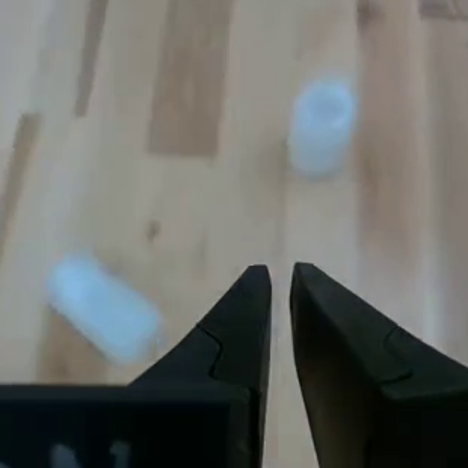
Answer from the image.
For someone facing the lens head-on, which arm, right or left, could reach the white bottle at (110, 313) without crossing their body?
right
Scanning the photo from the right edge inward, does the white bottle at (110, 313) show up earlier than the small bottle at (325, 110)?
no
